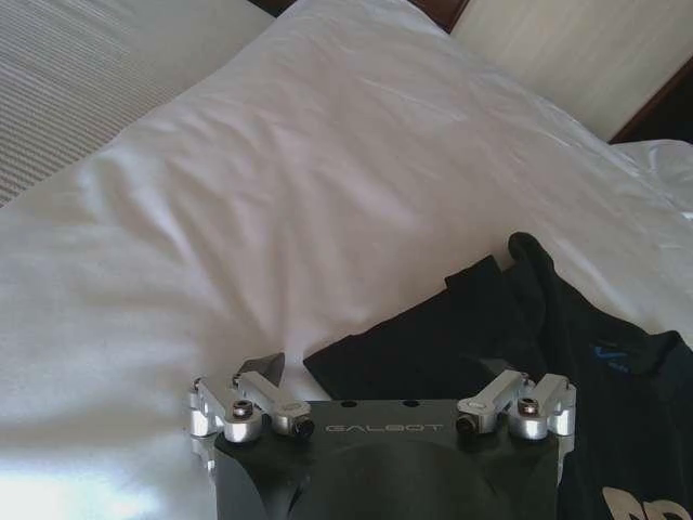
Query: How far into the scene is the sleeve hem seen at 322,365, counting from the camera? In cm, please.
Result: 21.0 cm.
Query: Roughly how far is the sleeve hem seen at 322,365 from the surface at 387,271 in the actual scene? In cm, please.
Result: 10.4 cm.
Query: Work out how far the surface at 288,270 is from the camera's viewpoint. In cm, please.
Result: 24.9 cm.
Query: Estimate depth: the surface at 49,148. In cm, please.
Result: 46.2 cm.
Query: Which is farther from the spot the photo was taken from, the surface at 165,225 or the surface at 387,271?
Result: The surface at 387,271.
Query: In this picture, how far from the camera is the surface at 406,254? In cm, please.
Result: 31.8 cm.
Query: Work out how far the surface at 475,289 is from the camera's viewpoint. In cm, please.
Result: 30.0 cm.
